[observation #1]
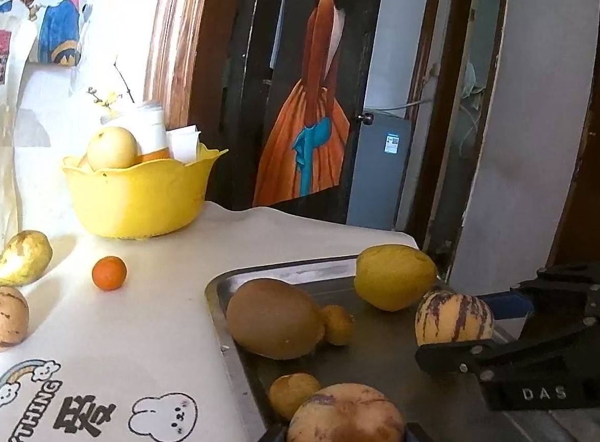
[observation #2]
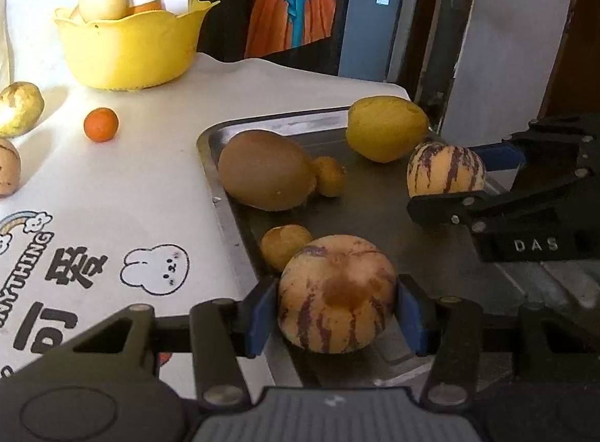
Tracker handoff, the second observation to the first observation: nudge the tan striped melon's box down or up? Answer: down
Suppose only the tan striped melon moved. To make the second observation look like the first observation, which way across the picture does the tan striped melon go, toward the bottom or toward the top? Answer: toward the bottom
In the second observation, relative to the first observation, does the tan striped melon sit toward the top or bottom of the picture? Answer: top
